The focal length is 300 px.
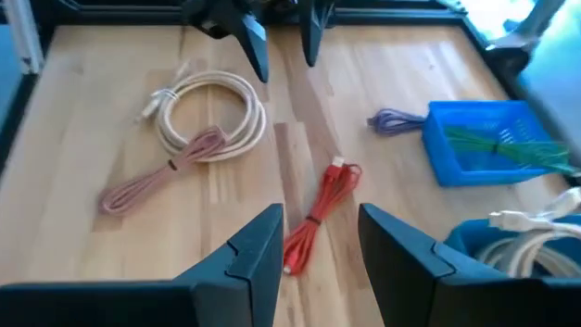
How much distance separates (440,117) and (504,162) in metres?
0.111

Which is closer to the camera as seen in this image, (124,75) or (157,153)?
(157,153)

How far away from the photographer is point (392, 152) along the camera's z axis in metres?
0.418

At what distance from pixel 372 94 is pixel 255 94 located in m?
0.187

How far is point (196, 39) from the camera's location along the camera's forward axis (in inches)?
19.54

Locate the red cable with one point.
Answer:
(318,219)

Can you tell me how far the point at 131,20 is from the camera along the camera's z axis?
19.46 inches

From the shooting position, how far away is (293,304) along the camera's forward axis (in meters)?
0.305

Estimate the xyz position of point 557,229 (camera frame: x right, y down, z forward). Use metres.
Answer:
(0.263, 0.065, 0.288)

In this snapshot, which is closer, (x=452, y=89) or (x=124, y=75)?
(x=124, y=75)

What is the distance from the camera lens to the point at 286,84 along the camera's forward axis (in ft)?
1.523

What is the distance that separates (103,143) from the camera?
1.244ft

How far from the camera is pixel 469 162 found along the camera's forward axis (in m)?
0.408

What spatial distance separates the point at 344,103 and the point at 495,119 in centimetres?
22.3

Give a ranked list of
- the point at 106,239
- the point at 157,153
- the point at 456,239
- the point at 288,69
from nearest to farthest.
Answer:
the point at 456,239 → the point at 106,239 → the point at 157,153 → the point at 288,69

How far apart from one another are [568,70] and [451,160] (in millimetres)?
413

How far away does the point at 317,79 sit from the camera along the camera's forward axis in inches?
18.77

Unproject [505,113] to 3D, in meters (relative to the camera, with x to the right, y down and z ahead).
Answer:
(0.312, -0.073, 0.425)
